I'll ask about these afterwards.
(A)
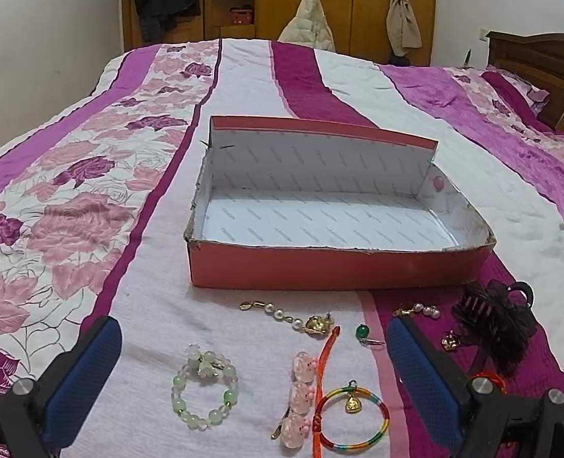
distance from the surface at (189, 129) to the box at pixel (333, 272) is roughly 16 inches
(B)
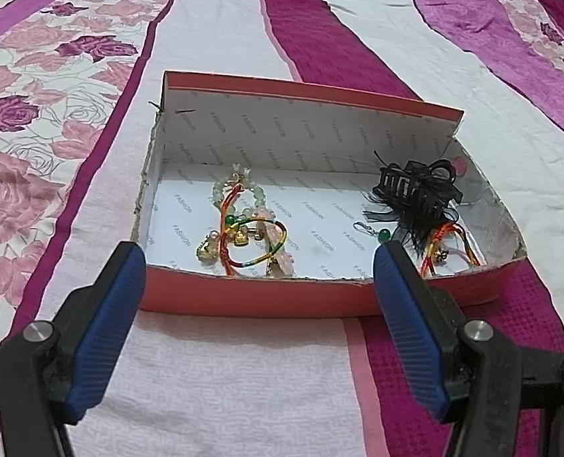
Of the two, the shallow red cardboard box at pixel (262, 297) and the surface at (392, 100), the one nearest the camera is the shallow red cardboard box at pixel (262, 297).
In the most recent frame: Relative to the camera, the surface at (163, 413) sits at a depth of 8 inches.
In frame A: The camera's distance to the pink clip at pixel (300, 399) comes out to 6 inches.
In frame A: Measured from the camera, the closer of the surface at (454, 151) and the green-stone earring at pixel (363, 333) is the green-stone earring at pixel (363, 333).
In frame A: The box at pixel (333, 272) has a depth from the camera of 9 inches.
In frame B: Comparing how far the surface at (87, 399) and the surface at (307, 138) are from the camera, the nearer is the surface at (87, 399).
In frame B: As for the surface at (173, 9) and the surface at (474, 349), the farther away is the surface at (173, 9).
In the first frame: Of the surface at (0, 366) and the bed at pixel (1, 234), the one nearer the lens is the surface at (0, 366).
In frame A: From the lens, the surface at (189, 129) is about 20 inches away.
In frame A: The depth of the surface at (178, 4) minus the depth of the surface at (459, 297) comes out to 77 inches.
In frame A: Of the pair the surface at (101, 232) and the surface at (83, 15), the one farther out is the surface at (83, 15).
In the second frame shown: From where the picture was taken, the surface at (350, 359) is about 10 inches away.
